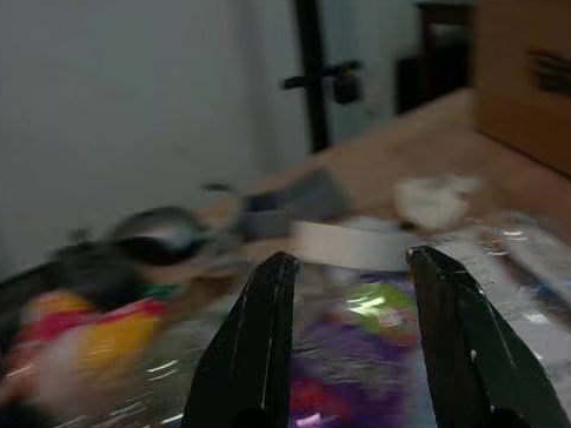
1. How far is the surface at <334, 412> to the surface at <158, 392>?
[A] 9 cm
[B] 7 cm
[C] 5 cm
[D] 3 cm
[B] 7 cm
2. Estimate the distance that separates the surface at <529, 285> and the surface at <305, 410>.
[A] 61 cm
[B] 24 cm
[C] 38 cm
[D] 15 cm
[D] 15 cm
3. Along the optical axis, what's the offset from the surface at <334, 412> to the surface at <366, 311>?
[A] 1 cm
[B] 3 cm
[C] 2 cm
[B] 3 cm
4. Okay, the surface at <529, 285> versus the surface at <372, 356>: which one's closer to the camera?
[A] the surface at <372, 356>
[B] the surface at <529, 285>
[A] the surface at <372, 356>
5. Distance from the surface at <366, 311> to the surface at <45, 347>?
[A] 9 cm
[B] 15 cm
[B] 15 cm
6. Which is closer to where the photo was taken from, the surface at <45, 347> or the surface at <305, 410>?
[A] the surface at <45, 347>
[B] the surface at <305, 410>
[B] the surface at <305, 410>
